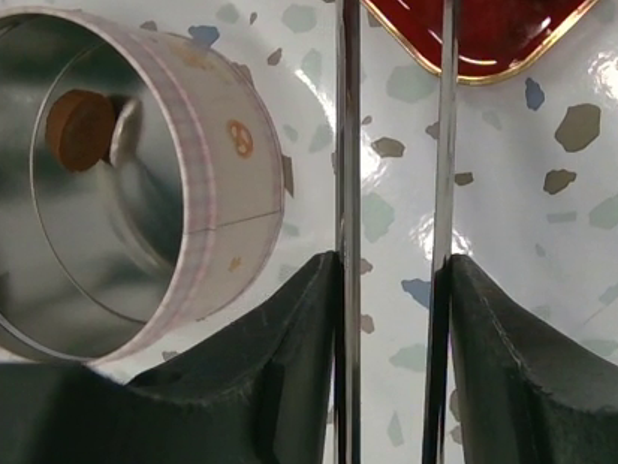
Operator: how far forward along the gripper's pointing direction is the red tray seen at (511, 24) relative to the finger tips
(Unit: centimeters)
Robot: Approx. 10.6 centimeters.
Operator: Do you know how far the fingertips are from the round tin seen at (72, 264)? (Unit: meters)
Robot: Close to 0.206 meters.
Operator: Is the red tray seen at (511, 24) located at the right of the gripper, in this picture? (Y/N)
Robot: Y
